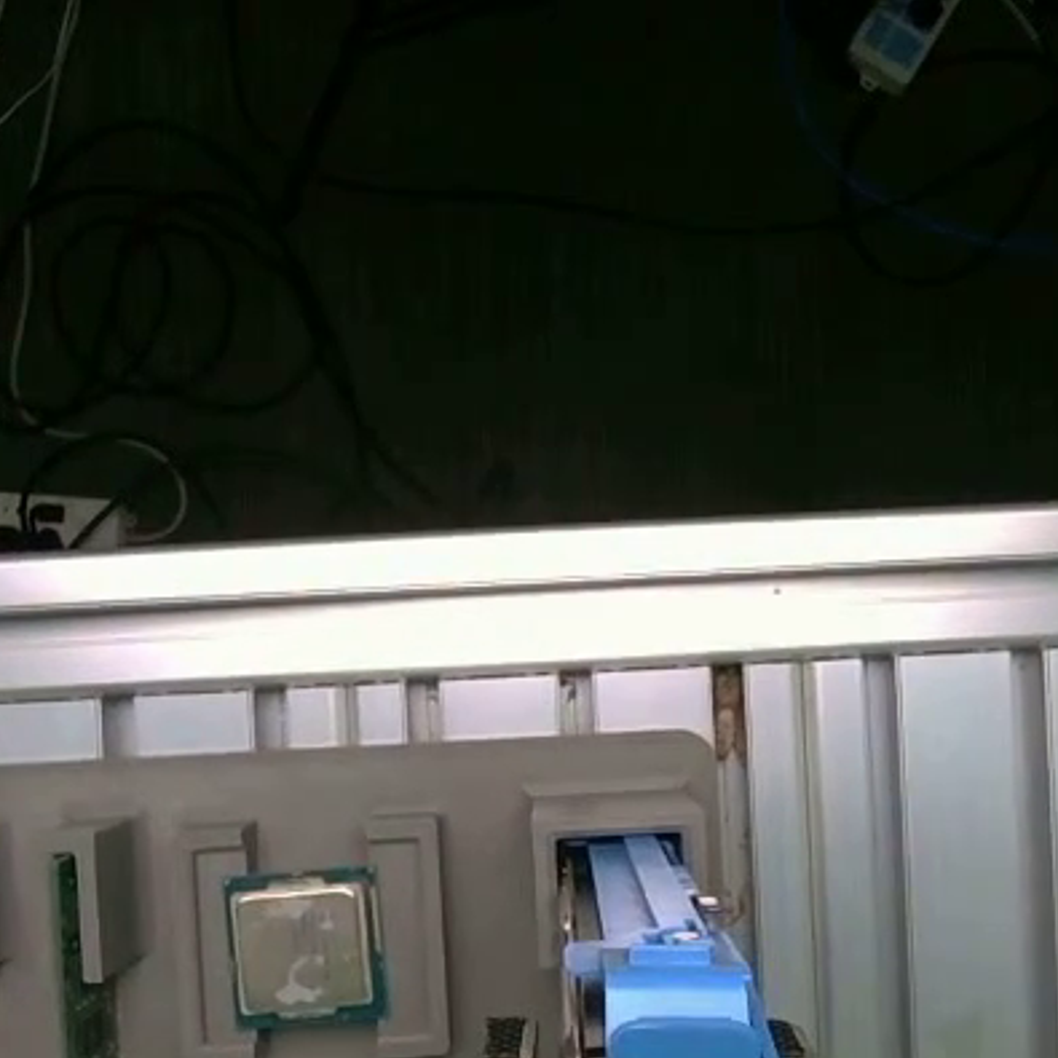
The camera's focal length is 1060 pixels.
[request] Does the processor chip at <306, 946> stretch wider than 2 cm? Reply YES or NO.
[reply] YES.
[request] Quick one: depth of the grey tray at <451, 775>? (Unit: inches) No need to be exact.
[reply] It's roughly 11 in from the lens.
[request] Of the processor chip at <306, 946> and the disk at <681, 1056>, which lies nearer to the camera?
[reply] The closer one is the disk.
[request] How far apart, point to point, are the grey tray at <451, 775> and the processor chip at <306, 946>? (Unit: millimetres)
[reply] roughly 54 mm
